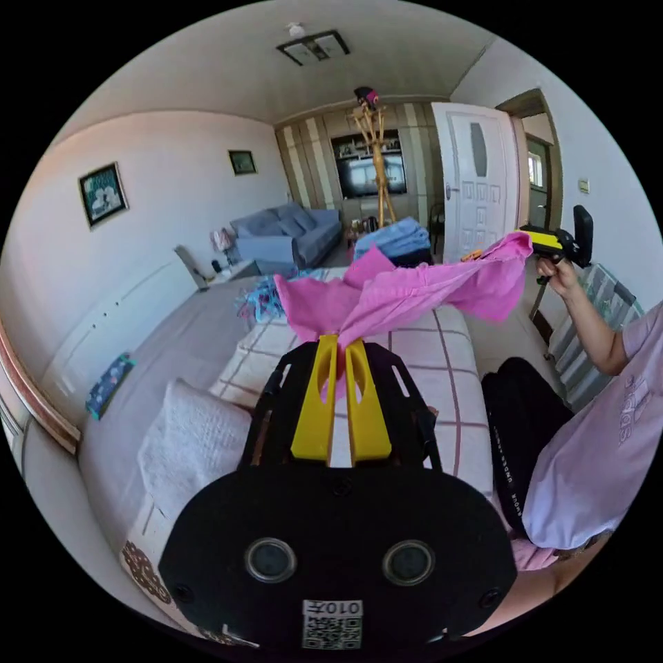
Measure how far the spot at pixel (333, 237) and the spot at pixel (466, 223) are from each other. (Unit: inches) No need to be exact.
95 in

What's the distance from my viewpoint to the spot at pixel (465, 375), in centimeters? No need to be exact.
59 cm

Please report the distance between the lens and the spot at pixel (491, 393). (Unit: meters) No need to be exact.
0.56 m

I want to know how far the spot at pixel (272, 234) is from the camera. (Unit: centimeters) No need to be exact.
285 cm

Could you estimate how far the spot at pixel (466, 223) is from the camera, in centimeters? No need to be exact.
203 cm

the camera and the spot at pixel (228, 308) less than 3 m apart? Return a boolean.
True

